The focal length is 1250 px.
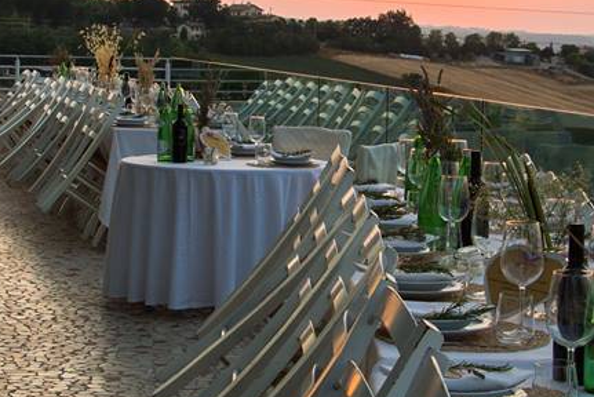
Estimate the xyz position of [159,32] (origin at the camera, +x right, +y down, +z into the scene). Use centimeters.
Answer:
(-172, -208, 1567)

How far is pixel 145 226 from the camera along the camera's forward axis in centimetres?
602

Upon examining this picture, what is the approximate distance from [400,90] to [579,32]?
1502cm

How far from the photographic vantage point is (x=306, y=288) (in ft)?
11.4

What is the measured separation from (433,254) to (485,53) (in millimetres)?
11822

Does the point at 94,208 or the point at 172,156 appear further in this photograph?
the point at 94,208

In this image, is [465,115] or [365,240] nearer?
[365,240]

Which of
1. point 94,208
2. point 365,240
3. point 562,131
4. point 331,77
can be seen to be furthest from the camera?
point 331,77

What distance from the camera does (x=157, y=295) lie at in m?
5.94

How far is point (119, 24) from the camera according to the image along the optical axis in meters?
15.8

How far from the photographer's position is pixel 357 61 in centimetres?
1309

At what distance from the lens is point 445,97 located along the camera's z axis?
705 cm

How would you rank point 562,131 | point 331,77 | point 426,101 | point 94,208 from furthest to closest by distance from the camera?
point 331,77 → point 94,208 → point 562,131 → point 426,101

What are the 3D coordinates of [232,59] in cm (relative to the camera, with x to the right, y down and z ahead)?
(-76, -164, 1476)

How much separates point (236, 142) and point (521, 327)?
434 cm

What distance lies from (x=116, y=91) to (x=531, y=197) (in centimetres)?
717

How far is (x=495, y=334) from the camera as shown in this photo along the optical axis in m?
2.52

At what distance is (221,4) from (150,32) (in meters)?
1.08

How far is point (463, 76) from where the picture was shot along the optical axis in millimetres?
13514

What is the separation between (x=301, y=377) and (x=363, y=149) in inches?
190

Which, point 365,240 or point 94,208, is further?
point 94,208

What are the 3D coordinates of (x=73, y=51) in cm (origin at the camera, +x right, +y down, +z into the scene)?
(-275, -181, 1548)

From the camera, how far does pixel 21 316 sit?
5.90 meters
